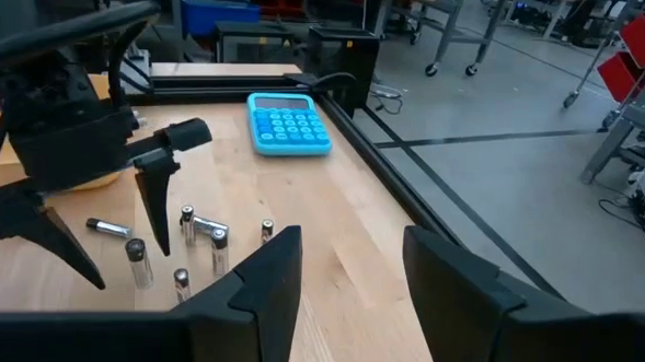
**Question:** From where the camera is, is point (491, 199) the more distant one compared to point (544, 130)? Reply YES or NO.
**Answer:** NO.

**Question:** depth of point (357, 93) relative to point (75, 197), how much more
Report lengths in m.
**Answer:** ~2.14 m.

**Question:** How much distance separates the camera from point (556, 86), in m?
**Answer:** ~3.78 m.

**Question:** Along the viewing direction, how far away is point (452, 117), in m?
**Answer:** ~2.72 m.

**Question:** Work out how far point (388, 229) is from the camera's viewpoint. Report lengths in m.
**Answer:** ~0.40 m.

